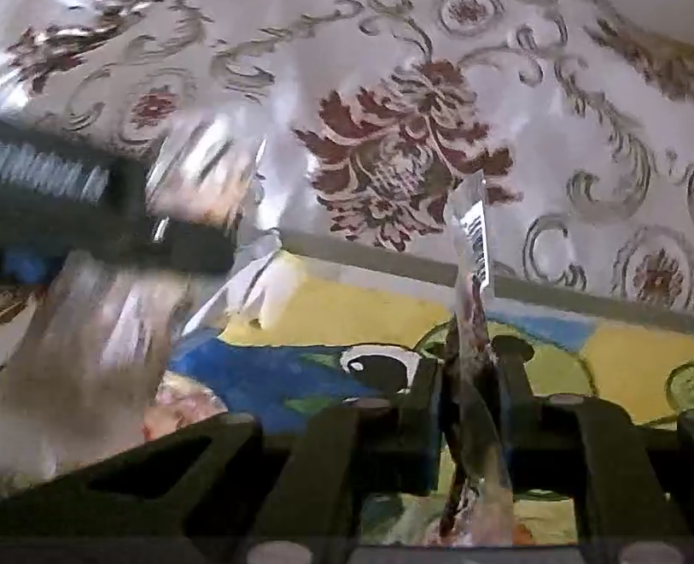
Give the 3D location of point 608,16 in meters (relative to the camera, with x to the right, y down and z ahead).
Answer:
(0.271, -0.281, 0.588)

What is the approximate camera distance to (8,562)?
0.181 ft

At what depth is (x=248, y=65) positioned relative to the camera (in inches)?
19.38

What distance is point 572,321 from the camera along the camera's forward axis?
1.183ft

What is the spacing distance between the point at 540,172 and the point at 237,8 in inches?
12.91

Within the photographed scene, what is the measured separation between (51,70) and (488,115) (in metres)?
0.393

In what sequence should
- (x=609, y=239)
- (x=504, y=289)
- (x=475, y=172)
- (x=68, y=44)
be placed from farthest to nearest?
(x=68, y=44), (x=475, y=172), (x=609, y=239), (x=504, y=289)

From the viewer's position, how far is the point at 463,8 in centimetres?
54.0

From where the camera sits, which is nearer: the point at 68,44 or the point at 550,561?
the point at 550,561

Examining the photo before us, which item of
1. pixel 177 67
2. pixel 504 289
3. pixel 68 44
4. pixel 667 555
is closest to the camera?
pixel 667 555

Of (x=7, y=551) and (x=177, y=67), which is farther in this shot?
(x=177, y=67)

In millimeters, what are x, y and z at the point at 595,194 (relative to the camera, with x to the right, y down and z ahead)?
(179, -63, 432)

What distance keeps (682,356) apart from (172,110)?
39.2 centimetres

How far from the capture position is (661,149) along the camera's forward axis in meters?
0.438

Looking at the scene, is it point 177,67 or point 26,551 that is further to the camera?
point 177,67

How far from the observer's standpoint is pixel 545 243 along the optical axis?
410 mm

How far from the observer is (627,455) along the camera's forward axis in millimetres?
74

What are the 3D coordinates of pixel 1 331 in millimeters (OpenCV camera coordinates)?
(-173, 28, 280)

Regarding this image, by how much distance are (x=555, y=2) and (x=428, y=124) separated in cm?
22.4

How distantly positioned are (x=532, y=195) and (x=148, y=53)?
0.343m

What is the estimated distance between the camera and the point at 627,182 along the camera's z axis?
431 millimetres

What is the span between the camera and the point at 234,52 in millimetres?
505

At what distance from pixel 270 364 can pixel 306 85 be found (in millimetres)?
245
